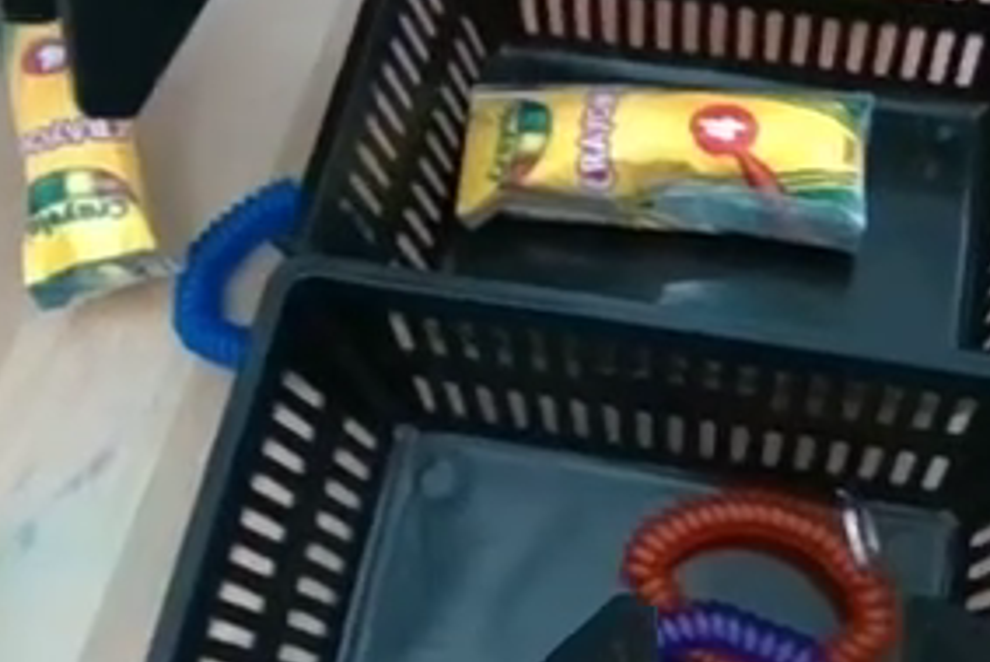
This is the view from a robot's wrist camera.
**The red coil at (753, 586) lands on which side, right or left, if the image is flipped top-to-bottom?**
Right

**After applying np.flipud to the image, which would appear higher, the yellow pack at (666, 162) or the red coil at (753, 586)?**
The red coil

